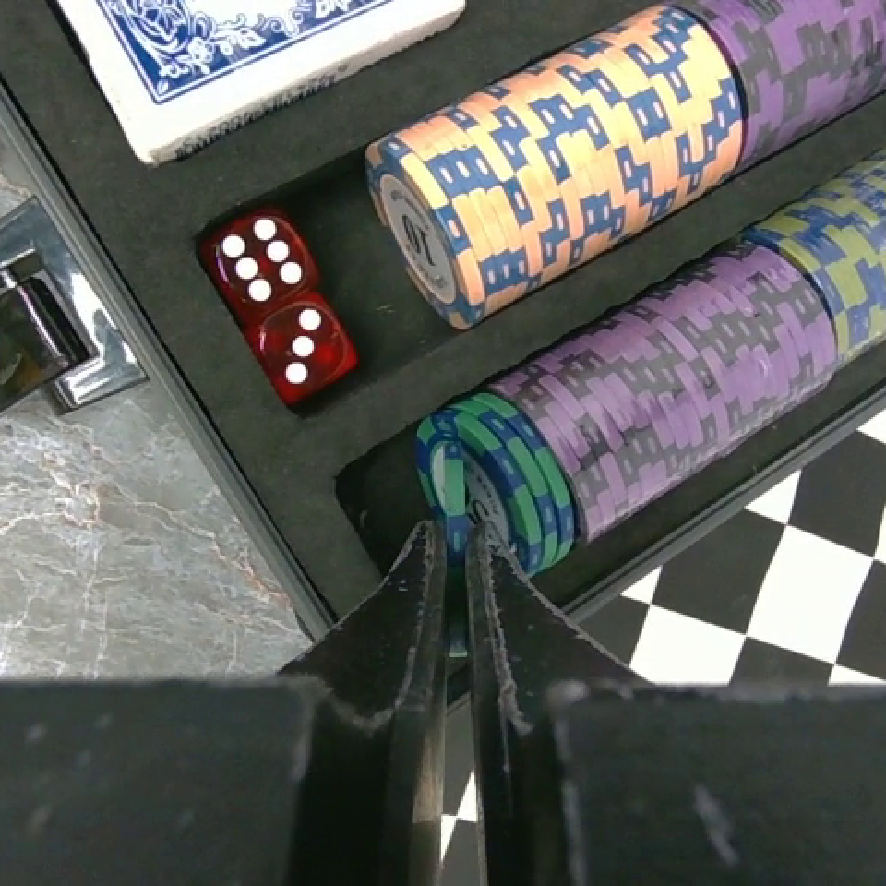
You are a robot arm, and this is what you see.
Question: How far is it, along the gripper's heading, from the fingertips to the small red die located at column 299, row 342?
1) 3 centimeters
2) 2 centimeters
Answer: 1

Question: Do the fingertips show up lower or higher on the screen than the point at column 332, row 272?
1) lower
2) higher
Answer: 1

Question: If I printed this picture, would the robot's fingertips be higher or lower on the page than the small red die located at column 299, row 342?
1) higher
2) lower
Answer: 2

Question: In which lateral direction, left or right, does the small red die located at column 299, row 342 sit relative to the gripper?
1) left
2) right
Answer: 1

